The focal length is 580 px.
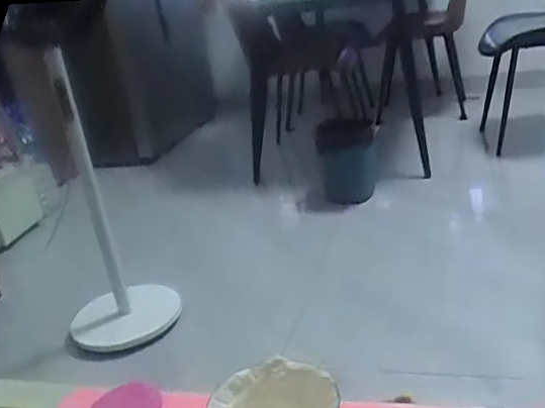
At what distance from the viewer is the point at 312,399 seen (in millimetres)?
527

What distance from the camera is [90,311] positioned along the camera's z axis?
60.68 inches

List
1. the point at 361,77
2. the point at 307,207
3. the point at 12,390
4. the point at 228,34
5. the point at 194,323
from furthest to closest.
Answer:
the point at 361,77 → the point at 307,207 → the point at 228,34 → the point at 194,323 → the point at 12,390

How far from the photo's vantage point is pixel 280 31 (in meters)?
2.367

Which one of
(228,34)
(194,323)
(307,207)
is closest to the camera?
(194,323)

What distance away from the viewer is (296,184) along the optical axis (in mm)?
2659

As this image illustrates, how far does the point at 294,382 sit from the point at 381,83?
2.523 metres

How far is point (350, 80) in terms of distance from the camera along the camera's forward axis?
2797 mm

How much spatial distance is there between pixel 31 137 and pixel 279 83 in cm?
105.4

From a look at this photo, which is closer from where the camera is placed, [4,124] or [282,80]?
[4,124]

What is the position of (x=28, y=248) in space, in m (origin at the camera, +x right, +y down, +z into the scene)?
(-0.919, 0.170, 2.243)

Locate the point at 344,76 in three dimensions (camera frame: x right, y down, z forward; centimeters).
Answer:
(34.1, -60.7, 276.1)

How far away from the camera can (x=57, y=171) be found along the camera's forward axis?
2.343 m

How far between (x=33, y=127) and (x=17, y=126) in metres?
0.076

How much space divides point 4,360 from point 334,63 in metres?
1.705

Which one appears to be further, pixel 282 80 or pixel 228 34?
pixel 282 80

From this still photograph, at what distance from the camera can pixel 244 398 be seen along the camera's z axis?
0.536 metres

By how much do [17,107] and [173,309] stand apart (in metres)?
1.175

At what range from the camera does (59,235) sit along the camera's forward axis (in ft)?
6.971

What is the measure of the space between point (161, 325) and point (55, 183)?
3.499 feet

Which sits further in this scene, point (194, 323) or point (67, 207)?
point (67, 207)

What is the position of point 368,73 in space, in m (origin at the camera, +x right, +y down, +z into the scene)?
(0.459, -0.626, 2.775)

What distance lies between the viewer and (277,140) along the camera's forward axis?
2459mm
